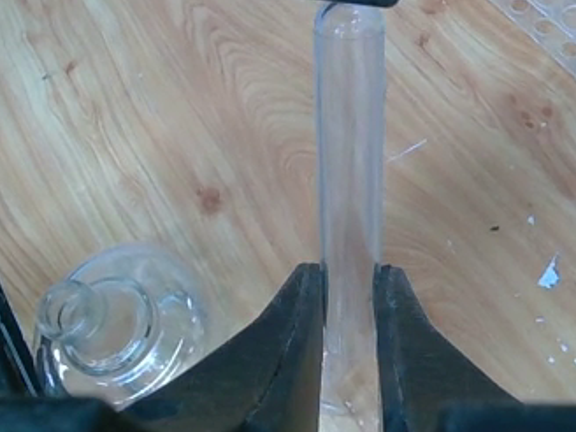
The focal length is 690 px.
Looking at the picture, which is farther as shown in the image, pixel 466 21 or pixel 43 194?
pixel 43 194

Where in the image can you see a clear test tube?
(348, 130)

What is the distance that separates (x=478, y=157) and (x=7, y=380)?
0.257 metres

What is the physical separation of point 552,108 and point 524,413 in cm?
32.5

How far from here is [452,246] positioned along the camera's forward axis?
1.043 feet

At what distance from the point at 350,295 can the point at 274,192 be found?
210mm

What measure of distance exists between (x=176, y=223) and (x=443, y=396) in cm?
29.4

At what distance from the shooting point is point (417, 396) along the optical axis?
0.261 feet

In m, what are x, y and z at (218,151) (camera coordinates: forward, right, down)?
(0.371, -0.036, -0.034)

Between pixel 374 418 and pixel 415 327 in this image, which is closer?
pixel 415 327

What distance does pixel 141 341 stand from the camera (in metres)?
0.283

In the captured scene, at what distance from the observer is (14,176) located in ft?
1.318

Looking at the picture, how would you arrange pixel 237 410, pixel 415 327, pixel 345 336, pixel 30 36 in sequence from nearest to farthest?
pixel 237 410, pixel 415 327, pixel 345 336, pixel 30 36

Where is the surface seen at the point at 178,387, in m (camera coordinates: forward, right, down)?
(0.088, -0.013, 0.021)

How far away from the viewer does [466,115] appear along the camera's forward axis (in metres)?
0.339

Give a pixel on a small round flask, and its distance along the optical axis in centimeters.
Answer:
(115, 325), 27.7 centimeters

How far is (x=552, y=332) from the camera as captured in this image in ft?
0.957

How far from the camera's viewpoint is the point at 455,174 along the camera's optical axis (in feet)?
1.081

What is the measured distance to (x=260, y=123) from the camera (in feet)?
1.215
